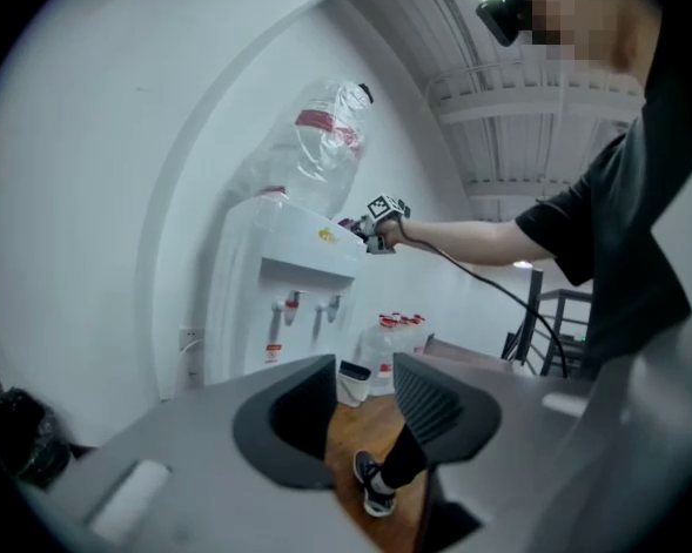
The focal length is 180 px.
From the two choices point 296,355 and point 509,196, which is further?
point 509,196

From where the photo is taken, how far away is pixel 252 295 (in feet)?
0.844

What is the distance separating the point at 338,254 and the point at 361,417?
0.875 metres

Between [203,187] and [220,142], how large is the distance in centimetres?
17.3

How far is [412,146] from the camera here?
4.207ft

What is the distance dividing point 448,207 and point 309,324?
240.1cm

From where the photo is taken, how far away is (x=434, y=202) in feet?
5.565

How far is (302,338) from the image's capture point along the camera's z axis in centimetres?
38.4

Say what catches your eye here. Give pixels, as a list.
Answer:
- shoe (375, 487)

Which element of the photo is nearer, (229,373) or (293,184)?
(229,373)

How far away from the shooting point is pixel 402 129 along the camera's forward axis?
1.148 metres

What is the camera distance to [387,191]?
1121 millimetres

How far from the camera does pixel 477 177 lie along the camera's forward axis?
2.393m

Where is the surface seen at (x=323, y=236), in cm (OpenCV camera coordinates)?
(-4.3, -7.7, 33.6)

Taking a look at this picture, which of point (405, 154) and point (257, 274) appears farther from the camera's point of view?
point (405, 154)

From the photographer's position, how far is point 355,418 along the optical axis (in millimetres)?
762

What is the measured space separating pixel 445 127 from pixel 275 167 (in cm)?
252.4

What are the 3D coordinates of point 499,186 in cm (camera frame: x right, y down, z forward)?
(263.6, -154.5, 223.5)
